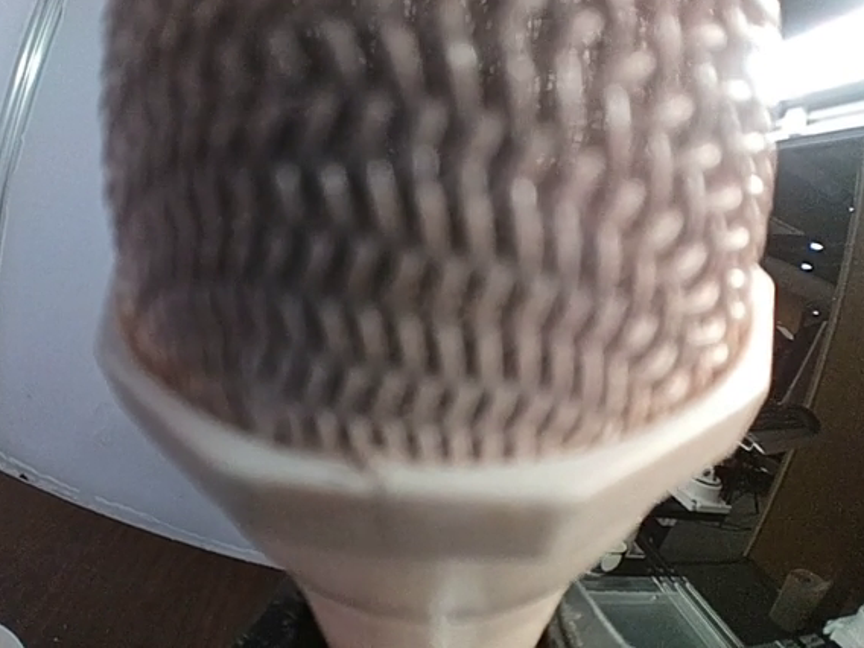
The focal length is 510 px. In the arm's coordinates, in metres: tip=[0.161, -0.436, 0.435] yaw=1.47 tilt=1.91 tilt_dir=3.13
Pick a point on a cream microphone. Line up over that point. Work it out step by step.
Cream microphone: pixel (438, 168)
Where the gripper would land: below the image
Error right in the image ≈ -0.015 m
Error up in the image ≈ -0.043 m, after correcting for the viewing angle (in raw pixels, the point is above the landing spot)
Image right, in the arm's axes = (cos(yaw), sin(yaw)) = (cos(1.47), sin(1.47)) = (0.101, 0.995)
Image up, in the arm's axes = (-sin(yaw), cos(yaw)) = (-0.995, 0.101)
Move = error right × image right + error up × image up = -0.015 × (0.101, 0.995) + (-0.043) × (-0.995, 0.101) = (0.041, -0.019) m
New position = tip + move = (0.161, -0.436) + (0.041, -0.019) = (0.202, -0.455) m
Length of the move = √(0.041² + (-0.019)²) = 0.045 m
Already lined up (within 0.02 m)? 0.045 ≥ 0.02, so no
